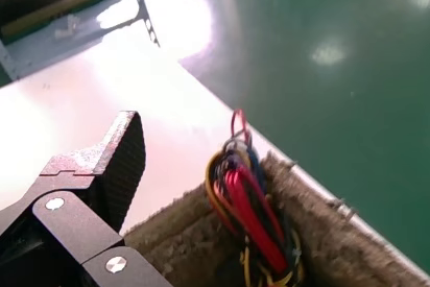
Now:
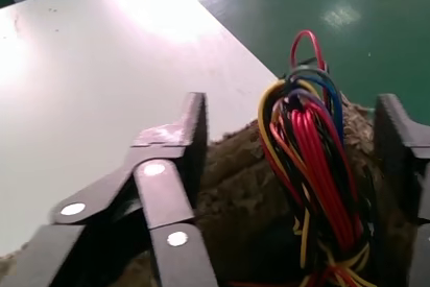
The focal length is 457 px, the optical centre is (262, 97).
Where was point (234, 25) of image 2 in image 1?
[220, 79]
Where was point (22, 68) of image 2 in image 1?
[20, 144]
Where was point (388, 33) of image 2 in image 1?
[371, 70]
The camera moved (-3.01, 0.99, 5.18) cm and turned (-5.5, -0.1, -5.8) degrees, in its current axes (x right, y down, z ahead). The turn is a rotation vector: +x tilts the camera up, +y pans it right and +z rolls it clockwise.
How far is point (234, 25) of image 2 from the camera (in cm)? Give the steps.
Match in image 1: (220, 79)
Lens distortion: small
With the camera's turn undone = (220, 79) rotated by (5.5, 0.1, 5.8) degrees = (225, 31)
Disparity in x = 225 - 234 = -9 px, too small to triangulate
Estimated depth ~ 198.1 cm
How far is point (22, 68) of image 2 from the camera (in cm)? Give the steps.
Match in image 1: (20, 144)
Lens distortion: small
With the camera's turn undone = (20, 144) rotated by (5.5, 0.1, 5.8) degrees = (20, 75)
Disparity in y = 75 - 68 = 7 px, too small to triangulate
Estimated depth ~ 66.8 cm
